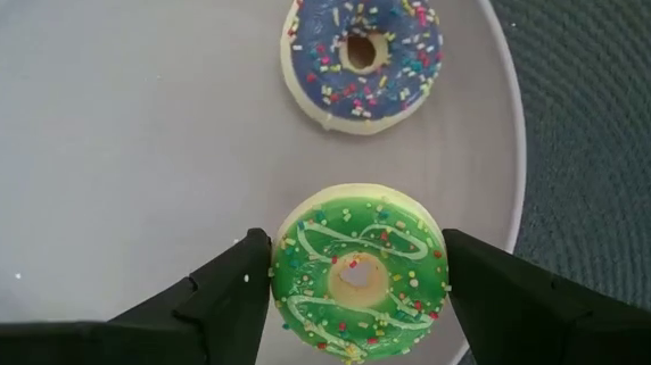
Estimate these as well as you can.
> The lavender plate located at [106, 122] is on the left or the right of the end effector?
left
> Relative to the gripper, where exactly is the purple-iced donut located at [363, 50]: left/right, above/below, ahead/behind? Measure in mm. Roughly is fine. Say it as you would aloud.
right: two millimetres, then up: fifty-three millimetres, then forward: eighteen millimetres
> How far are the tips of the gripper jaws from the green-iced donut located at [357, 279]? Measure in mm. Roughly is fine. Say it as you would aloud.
twenty-three millimetres
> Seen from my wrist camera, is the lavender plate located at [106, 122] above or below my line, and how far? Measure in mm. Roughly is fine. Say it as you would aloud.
up: thirty-four millimetres
